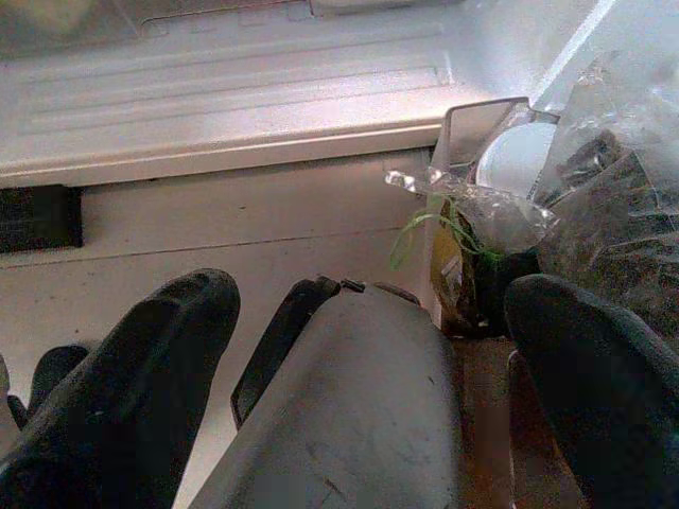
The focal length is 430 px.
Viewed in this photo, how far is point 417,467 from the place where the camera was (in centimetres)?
9.9

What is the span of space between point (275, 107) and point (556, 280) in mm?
381

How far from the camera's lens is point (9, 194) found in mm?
497

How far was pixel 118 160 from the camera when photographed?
1.502ft

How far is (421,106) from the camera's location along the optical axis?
1.309 ft

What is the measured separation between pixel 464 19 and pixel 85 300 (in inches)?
20.56

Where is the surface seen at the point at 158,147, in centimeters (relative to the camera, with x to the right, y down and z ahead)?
(-18.9, -10.6, 44.8)

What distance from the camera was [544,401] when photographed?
0.086 m

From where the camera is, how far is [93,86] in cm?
42.4

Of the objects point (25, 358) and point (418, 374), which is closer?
point (418, 374)

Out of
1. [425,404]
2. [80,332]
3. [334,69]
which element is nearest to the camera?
[425,404]

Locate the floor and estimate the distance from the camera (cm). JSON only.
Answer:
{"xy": [212, 233], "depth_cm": 50.1}

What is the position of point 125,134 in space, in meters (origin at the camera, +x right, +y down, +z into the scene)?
(-0.221, -0.119, 0.442)

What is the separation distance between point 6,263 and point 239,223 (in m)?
0.303

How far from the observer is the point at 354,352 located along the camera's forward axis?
0.129m

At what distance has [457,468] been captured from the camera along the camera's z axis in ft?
0.361
